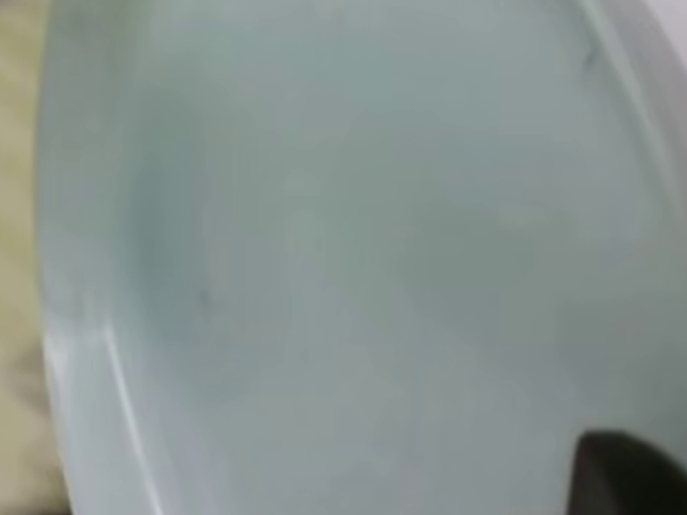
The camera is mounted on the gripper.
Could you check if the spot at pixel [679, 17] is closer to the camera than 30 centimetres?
no

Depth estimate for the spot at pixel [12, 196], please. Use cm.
58.6 centimetres

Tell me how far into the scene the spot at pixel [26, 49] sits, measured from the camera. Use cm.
69.2 centimetres

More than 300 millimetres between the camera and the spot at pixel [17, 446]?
yes

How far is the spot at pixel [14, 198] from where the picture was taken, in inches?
23.0 inches

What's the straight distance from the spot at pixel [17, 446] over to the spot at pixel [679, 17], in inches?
13.8 inches

